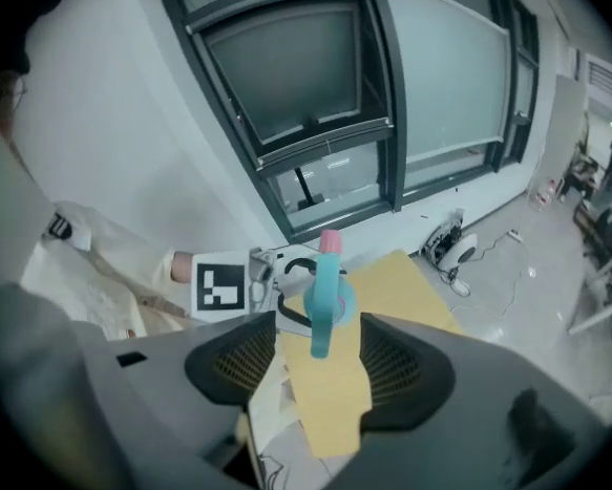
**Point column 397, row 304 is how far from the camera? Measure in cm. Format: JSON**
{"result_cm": 51.2}

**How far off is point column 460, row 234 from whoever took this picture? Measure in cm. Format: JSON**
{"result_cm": 100.4}

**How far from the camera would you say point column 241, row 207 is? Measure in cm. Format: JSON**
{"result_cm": 66.8}

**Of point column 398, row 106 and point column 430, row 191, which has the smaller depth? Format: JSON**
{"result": "point column 398, row 106"}

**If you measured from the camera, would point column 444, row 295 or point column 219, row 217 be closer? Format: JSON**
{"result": "point column 219, row 217"}

